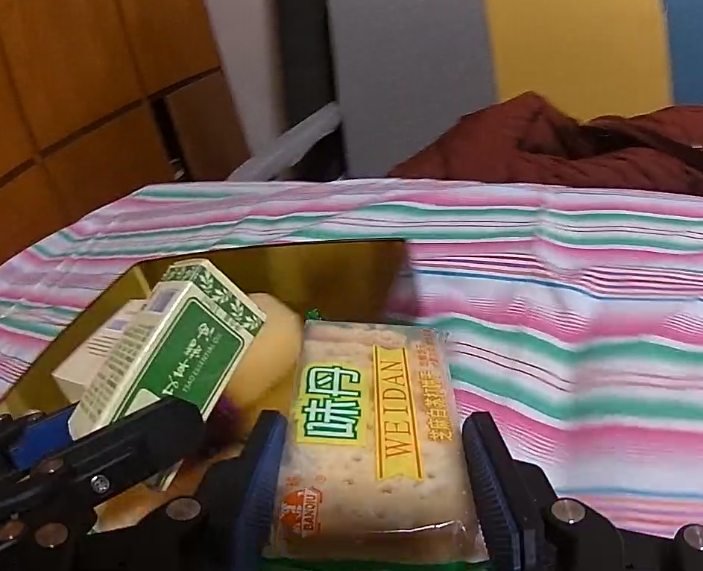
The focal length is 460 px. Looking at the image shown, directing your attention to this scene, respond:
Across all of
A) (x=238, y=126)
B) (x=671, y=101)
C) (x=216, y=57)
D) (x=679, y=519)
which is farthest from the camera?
(x=238, y=126)

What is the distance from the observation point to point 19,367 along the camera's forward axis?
0.409 metres

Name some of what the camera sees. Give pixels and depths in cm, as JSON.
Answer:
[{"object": "tray", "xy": [317, 265], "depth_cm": 33.8}, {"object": "cracker packet", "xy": [367, 436], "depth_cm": 11.4}, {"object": "dark red jacket", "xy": [636, 145], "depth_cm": 49.3}, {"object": "chair", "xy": [563, 40], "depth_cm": 77.7}]

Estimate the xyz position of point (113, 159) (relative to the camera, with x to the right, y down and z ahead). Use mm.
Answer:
(-607, -324, 1028)

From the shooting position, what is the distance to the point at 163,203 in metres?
0.713

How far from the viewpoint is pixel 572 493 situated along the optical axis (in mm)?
180

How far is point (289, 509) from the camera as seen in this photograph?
9.7cm

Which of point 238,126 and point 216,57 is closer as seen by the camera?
point 216,57

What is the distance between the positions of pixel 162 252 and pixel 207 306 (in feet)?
1.491

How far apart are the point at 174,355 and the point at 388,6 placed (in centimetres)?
103.2

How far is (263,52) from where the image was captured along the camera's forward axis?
4.391ft

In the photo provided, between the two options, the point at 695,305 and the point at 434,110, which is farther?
the point at 434,110

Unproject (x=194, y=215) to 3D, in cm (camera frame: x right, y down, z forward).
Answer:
(-22.0, -9.9, 61.6)

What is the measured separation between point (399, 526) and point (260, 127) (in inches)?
62.36

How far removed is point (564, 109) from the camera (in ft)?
2.740

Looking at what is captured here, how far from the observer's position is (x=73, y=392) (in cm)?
26.5

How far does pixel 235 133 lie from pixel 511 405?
4.832 ft

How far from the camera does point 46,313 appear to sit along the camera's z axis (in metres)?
0.502
